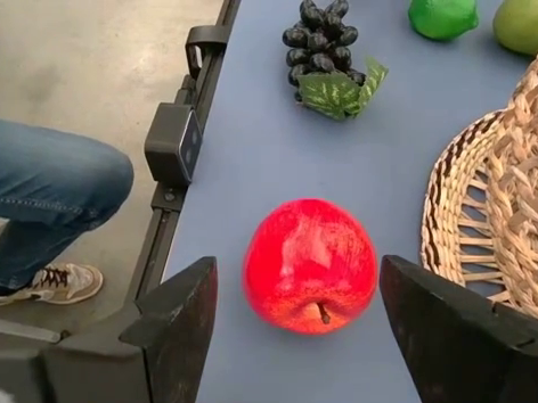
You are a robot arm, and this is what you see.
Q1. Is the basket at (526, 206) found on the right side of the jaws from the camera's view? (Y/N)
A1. Y

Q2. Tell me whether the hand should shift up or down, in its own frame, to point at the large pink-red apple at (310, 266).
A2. down

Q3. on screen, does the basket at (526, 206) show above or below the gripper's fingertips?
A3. above

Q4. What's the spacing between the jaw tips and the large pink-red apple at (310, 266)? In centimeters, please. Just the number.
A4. 8.4

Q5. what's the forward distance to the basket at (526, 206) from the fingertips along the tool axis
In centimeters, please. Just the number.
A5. 8.5

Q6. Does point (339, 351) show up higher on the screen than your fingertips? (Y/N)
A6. N

